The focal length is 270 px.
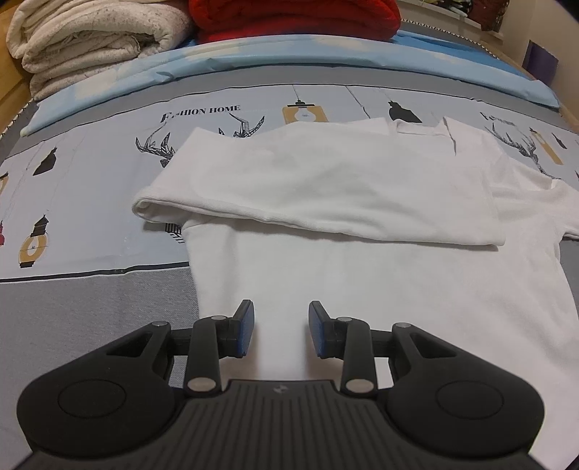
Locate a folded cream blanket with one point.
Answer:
[90,36]

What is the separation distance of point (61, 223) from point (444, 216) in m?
0.462

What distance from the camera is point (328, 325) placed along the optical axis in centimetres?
11.0

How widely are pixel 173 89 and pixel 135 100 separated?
8.0 cm

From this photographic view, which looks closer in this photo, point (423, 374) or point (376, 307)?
point (423, 374)

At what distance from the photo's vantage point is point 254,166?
27.6 cm

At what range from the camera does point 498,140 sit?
0.369 m

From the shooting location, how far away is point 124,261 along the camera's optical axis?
0.237 m

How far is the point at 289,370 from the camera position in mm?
188

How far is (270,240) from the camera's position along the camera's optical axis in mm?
250

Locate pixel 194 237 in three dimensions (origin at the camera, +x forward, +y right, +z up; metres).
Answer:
(0.250, -0.085, 0.004)

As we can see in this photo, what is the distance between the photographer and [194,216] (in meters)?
0.259

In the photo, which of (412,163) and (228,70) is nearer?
(412,163)

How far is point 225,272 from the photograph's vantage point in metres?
0.232

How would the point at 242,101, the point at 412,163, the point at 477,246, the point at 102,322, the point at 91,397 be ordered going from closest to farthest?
the point at 91,397
the point at 102,322
the point at 477,246
the point at 412,163
the point at 242,101

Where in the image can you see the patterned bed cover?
(90, 202)

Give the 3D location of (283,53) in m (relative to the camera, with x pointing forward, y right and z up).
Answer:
(0.469, 0.001, 0.400)

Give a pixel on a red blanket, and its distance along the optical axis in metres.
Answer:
(297, 18), 0.523 metres

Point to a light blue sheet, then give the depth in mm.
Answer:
[253,61], 460 mm

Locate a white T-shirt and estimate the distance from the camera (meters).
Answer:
(362, 180), 0.260 meters

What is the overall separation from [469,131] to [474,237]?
0.250 meters

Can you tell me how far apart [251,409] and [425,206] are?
0.872ft
